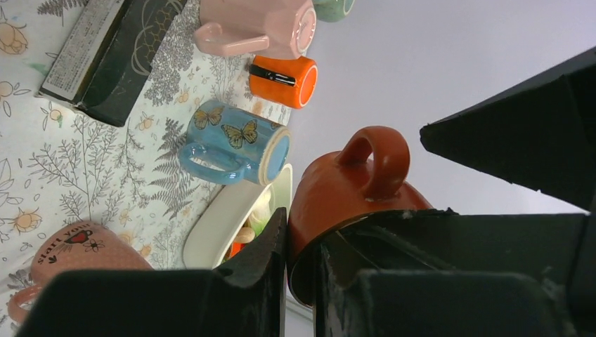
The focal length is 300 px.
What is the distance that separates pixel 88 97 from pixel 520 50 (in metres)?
0.669

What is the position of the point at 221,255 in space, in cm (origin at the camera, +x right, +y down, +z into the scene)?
(-11.6, 12.1, 44.2)

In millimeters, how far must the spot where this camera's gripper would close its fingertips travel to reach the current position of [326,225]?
47

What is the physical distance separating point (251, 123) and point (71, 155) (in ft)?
0.611

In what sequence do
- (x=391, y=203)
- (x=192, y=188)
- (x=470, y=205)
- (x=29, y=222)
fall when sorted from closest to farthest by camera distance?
(x=391, y=203) → (x=29, y=222) → (x=192, y=188) → (x=470, y=205)

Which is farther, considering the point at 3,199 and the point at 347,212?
the point at 3,199

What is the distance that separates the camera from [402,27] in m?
0.601

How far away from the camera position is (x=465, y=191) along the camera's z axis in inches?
25.13

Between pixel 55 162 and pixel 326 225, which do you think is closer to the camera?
pixel 326 225

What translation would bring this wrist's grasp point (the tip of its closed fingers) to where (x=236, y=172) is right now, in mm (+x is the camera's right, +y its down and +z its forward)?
(-74, -18, 203)

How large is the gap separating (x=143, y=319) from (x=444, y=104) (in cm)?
67.9

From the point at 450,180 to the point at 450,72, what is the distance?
0.222 m

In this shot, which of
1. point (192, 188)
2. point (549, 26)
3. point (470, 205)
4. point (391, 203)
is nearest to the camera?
point (391, 203)

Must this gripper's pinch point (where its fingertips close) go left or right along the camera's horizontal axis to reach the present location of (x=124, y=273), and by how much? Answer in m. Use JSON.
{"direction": "left", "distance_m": 0.019}

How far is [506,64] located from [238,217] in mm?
560

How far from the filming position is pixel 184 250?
0.484 m

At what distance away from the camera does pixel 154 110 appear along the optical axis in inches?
12.76

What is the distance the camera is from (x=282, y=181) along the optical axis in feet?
2.079

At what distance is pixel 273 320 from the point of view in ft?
0.246

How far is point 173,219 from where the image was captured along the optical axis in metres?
0.434

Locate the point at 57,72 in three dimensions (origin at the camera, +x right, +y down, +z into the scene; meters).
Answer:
(-0.169, -0.069, 0.209)

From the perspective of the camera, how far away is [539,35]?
1.756 ft

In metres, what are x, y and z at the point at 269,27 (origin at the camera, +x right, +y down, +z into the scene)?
(-0.032, -0.148, 0.310)

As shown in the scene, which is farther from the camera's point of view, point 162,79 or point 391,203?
point 162,79

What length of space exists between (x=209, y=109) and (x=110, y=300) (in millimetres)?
385

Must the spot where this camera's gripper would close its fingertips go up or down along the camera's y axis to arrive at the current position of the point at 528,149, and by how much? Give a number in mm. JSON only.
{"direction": "up", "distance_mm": 27}

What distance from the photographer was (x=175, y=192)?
415 mm
